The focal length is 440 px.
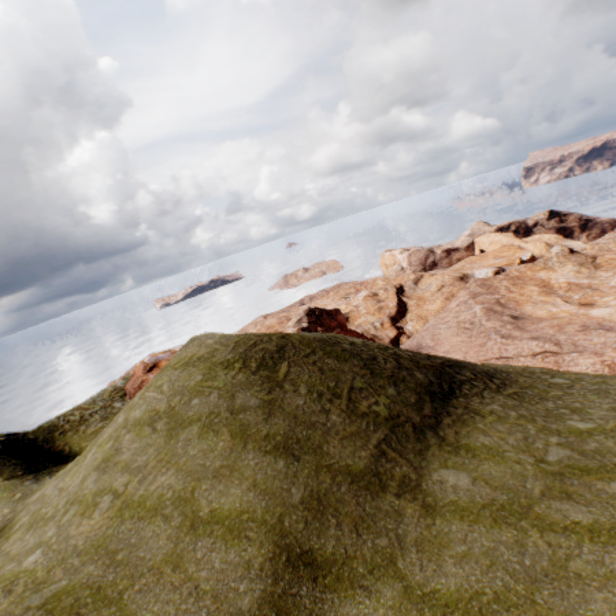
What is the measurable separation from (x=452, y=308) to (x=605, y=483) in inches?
1437

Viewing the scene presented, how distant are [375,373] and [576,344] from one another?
63.5 feet

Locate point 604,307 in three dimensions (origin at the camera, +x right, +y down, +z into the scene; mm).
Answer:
(23917, -19, 35293)

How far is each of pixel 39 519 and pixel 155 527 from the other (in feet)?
25.3

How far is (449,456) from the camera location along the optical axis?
1494 centimetres

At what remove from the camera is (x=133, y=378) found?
1526 inches

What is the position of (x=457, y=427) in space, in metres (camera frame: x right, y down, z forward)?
(5.59, 4.48, 16.52)

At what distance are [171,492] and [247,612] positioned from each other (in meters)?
4.81

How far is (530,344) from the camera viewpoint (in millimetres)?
32549

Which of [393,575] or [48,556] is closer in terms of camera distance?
[393,575]

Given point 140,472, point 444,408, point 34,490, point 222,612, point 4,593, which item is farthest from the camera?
point 34,490

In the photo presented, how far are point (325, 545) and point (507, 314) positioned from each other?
114 feet

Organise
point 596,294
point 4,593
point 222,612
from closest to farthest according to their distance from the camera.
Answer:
point 222,612 → point 4,593 → point 596,294

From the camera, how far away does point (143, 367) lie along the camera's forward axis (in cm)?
3942

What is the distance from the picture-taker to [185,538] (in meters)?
12.4

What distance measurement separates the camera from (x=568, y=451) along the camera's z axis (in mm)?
15154

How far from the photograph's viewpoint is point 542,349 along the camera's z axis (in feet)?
103

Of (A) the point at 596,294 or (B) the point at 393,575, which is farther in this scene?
(A) the point at 596,294

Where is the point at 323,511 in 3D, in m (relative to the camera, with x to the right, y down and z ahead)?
(0.45, 5.78, 12.68)

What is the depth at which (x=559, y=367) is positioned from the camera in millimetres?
29409

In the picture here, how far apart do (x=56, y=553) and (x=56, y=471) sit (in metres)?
17.2

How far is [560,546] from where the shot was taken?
35.8 ft
